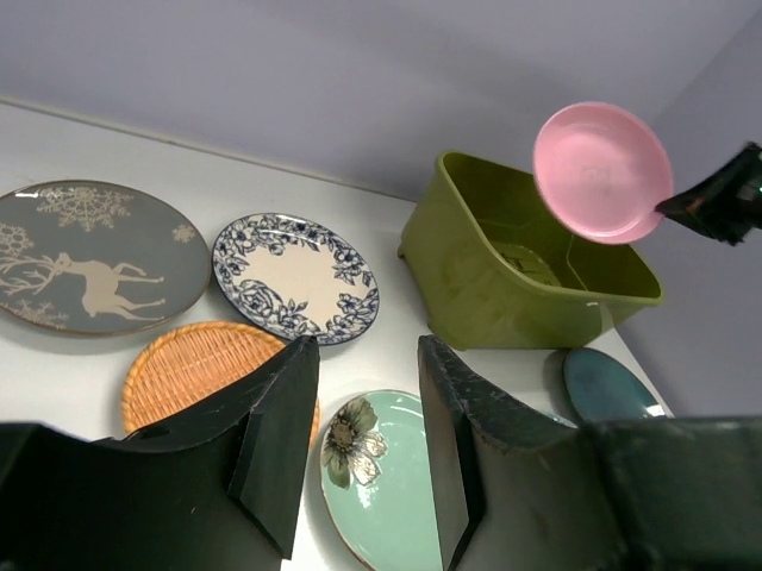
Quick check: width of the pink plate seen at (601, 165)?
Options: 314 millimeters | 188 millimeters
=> 188 millimeters
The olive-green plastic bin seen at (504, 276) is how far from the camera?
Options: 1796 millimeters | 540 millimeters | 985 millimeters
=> 540 millimeters
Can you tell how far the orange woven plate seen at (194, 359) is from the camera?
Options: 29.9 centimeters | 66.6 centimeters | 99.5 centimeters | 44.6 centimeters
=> 44.6 centimeters
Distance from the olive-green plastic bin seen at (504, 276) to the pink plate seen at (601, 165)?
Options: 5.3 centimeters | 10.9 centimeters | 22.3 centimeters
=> 22.3 centimeters
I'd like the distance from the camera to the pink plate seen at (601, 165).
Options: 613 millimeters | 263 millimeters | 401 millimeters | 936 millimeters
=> 613 millimeters
